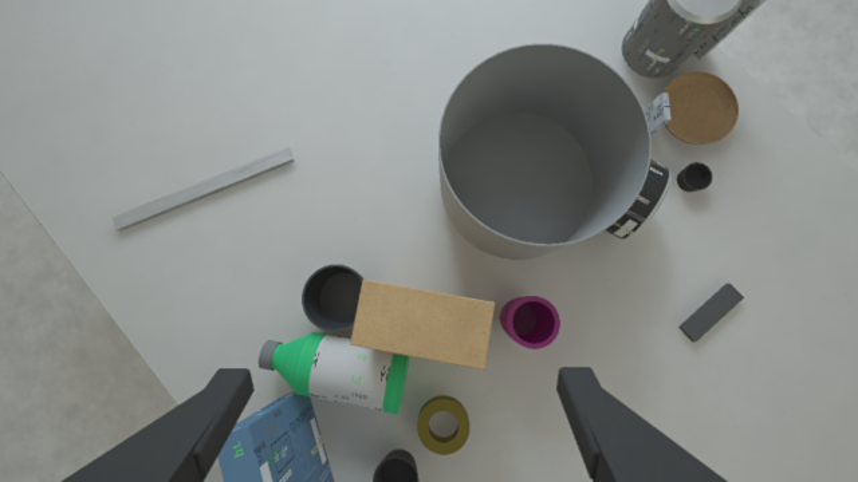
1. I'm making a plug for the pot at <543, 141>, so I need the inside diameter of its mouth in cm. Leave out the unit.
17.7
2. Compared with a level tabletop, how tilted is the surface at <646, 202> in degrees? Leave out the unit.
19
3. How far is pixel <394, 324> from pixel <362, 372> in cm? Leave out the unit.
10.2
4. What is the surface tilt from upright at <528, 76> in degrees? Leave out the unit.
0
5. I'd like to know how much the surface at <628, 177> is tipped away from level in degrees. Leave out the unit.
90
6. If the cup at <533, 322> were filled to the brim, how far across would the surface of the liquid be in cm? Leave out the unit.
4.0
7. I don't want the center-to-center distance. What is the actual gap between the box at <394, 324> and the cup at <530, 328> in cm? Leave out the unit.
2.2
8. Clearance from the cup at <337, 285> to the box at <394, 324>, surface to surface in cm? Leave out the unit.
0.8
